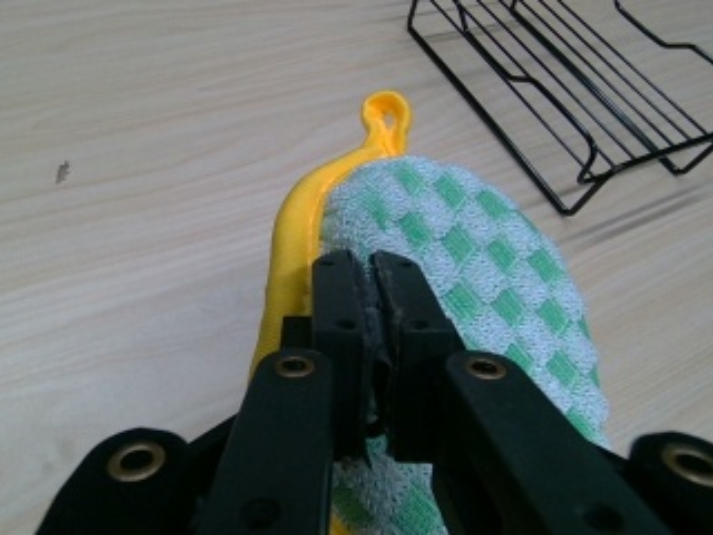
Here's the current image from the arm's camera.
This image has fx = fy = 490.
is the surface at (170, 382) more distant from the lens than the surface at (295, 43)
Answer yes or no. -> no
What's farther from the viewpoint: the surface at (484, 366) or the rack located at (604, 101)? -> the rack located at (604, 101)
Does the camera see the surface at (694, 166) at a greater distance than the surface at (506, 241)? Answer yes or no. -> yes
The surface at (462, 117) — depth? -> about 33.9 centimetres
Can you estimate how far the surface at (484, 366) is from the rack located at (604, 101)? -> about 37.0 centimetres
Depth of the surface at (348, 244) from the viewer? -> about 13.1 centimetres
